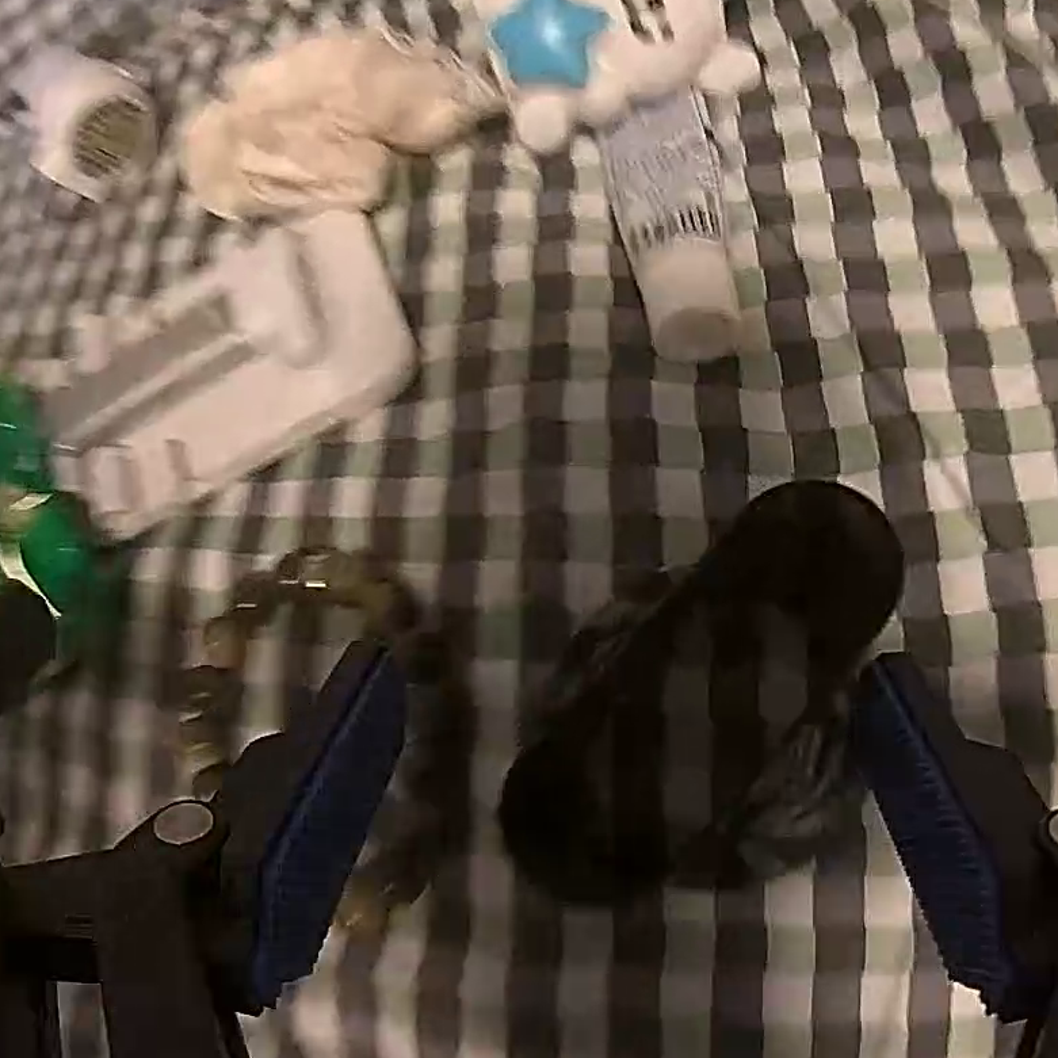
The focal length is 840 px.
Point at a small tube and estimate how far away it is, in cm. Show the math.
Pixel: (660, 153)
Endpoints: (622, 243), (722, 220)
Span in the image = √((722 - 622)² + (243 - 220)²) = 103 px
Actual span ≈ 2.3 cm
Distance from the camera = focal length · actual span / span in the image = 840 · 2.3 / 103 = 18.8 cm
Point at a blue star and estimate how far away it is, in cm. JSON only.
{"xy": [547, 30], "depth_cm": 18.5}
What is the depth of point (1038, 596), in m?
0.14
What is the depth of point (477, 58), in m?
0.20
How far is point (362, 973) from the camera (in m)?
0.14
